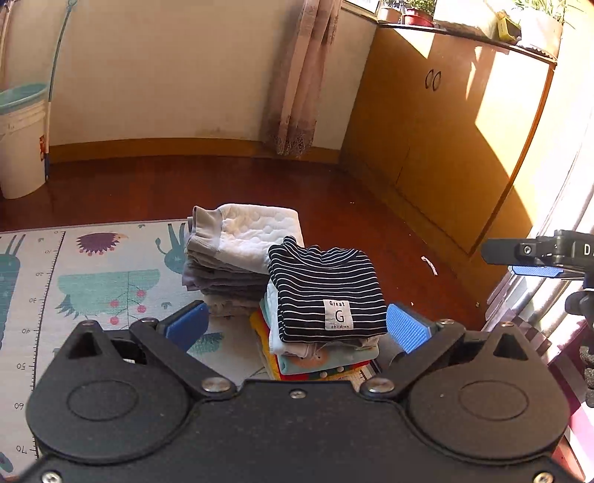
Question: Determine whether the surface at x=458, y=298 is positioned farther from the camera than the surface at x=180, y=299.
Answer: Yes

Question: How far does the camera sit from the surface at x=428, y=61?
Answer: ~40.1 inches

Question: What's the camera's distance to the surface at x=326, y=468?
Answer: ~1.4 inches

Question: I'm trying to figure out if the surface at x=170, y=167 or the surface at x=121, y=267 is closer to the camera. Which?
Answer: The surface at x=121, y=267

Question: For this image, determine the depth of the surface at x=383, y=348.
Answer: ~24.3 inches

